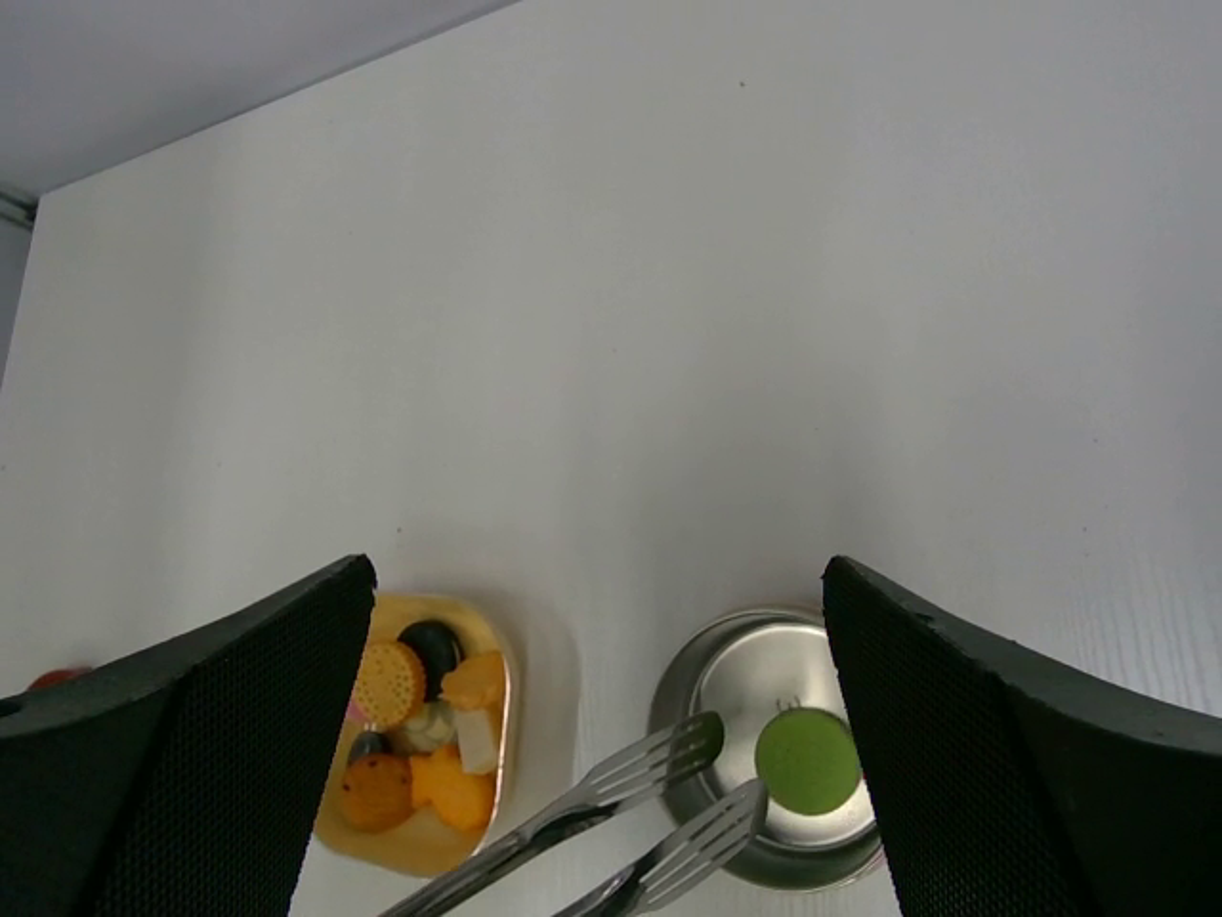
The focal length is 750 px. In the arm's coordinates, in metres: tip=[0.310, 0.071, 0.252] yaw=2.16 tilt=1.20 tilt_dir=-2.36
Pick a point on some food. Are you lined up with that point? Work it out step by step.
Food: pixel (375, 791)
Going straight down, the gripper lands at: (806, 634)
Offset right in the picture ~ -0.244 m
Offset up in the picture ~ -0.081 m
Picture right, in the arm's axes = (cos(yaw), sin(yaw)) = (cos(2.16), sin(2.16)) = (-0.556, 0.831)
Picture up, in the arm's axes = (-sin(yaw), cos(yaw)) = (-0.831, -0.556)
Move = offset right * picture right + offset up * picture up = -0.244 * (-0.556, 0.831) + (-0.081) * (-0.831, -0.556) = (0.203, -0.158) m
New position = tip + move = (0.310, 0.071) + (0.203, -0.158) = (0.513, -0.087) m
Distance to move = sqrt(0.203**2 + (-0.158)**2) = 0.257 m
Lined up (within 0.02 m)? 0.257 >= 0.02, so no
